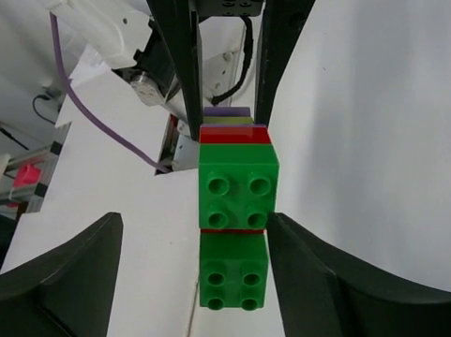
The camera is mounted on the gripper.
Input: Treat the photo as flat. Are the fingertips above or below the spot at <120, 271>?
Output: above
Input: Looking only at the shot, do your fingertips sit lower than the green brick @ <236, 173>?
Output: yes
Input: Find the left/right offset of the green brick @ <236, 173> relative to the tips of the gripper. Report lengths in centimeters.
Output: 1.7 cm to the right
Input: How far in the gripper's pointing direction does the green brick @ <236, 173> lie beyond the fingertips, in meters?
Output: 0.014 m
